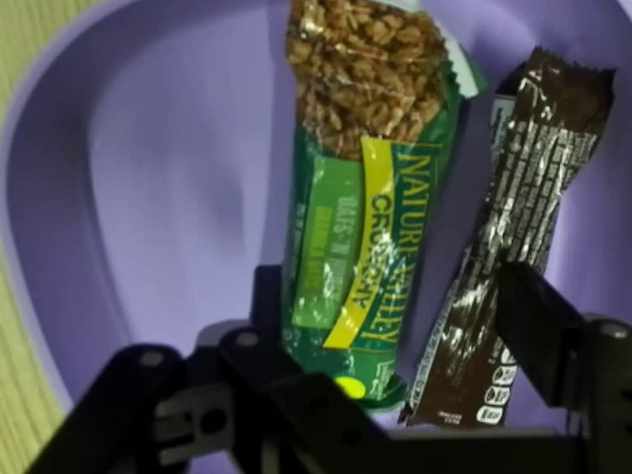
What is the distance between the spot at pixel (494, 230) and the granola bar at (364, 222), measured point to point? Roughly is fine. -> Best guess: 4 centimetres.
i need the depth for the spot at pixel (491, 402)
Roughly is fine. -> It's 20 centimetres away.
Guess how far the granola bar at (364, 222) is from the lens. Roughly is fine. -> Roughly 17 centimetres.
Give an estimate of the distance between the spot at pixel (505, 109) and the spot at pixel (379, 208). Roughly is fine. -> Around 5 centimetres, point to point.
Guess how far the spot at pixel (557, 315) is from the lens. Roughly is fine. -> Depth: 13 centimetres.
